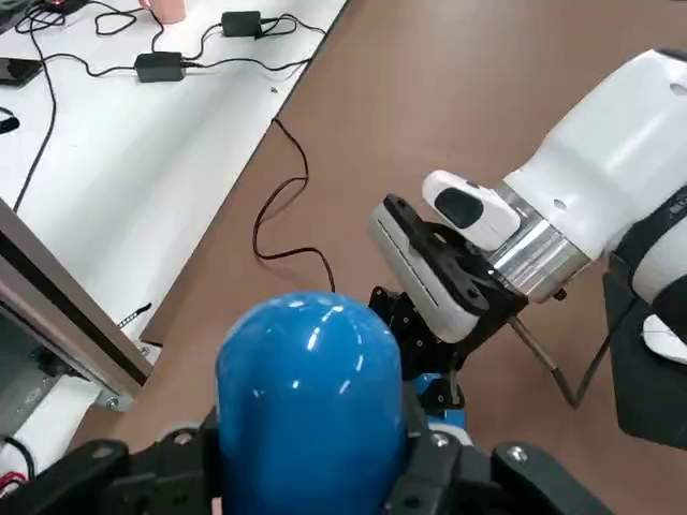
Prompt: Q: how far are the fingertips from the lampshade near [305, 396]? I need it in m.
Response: The gap is 0.060 metres.

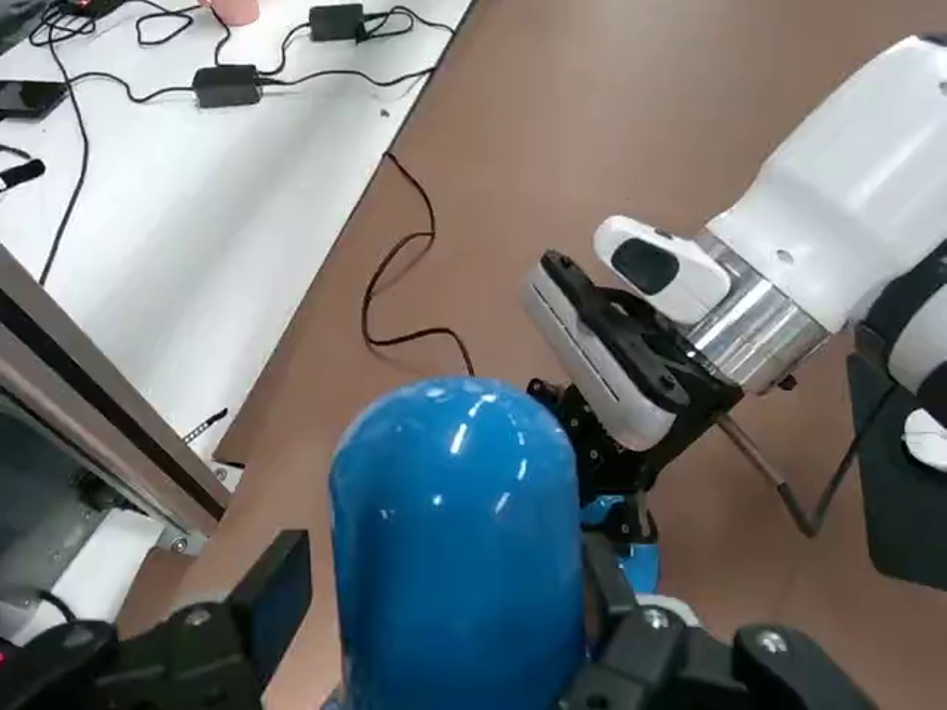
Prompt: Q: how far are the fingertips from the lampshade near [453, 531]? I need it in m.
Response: The gap is 0.047 metres.

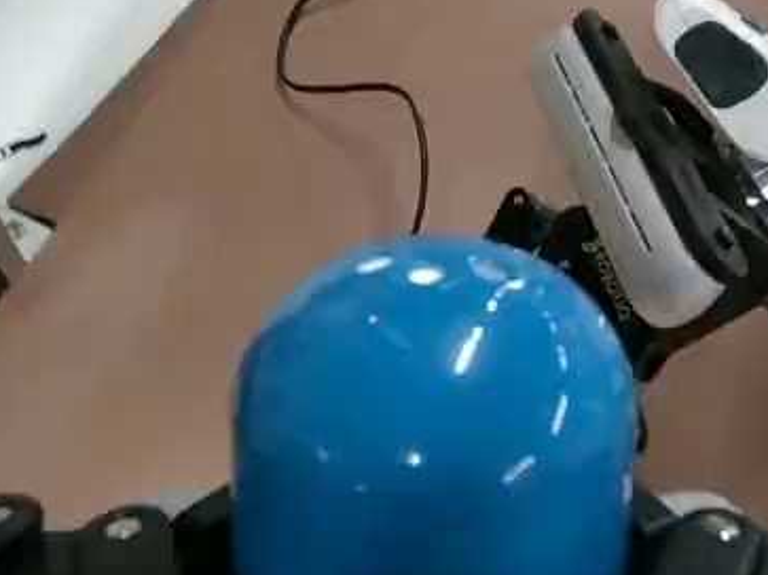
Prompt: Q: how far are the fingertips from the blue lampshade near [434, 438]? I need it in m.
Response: The gap is 0.061 metres.

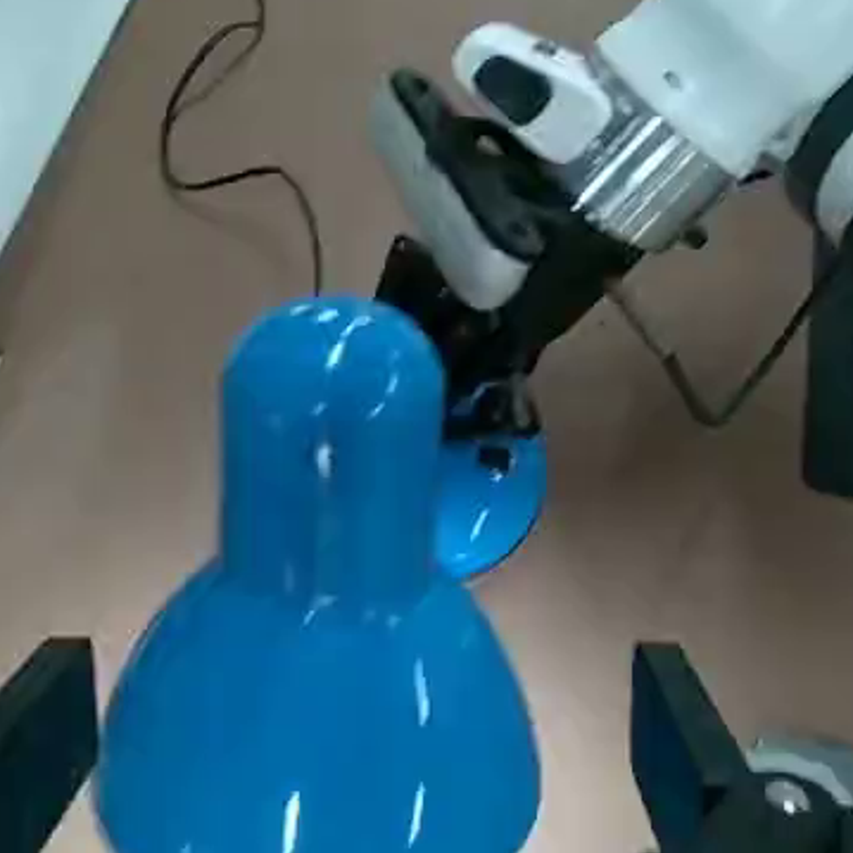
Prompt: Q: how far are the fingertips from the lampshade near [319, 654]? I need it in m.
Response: The gap is 0.014 metres.

